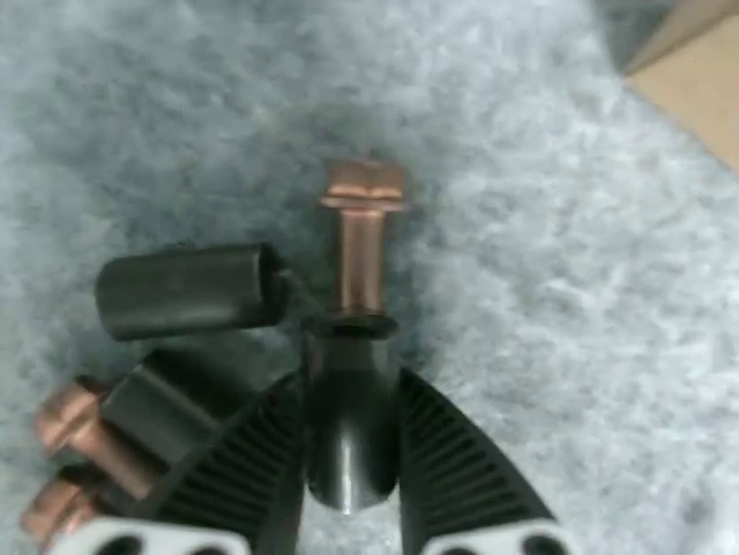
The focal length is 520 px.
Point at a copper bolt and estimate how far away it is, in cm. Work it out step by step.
Position in the image: (365, 190)
Edge pixels: (357, 309), (364, 162)
Size in the image = sqrt((364 - 357)**2 + (309 - 162)**2) = 147 px
True size ~ 2.6 cm
Depth = focal length * true size / size in the image = 520 * 2.6 / 147 = 9.2 cm
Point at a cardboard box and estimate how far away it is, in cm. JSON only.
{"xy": [684, 69], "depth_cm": 9.3}
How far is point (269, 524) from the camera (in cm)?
8.1
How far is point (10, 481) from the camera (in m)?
0.125
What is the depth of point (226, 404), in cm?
11.0
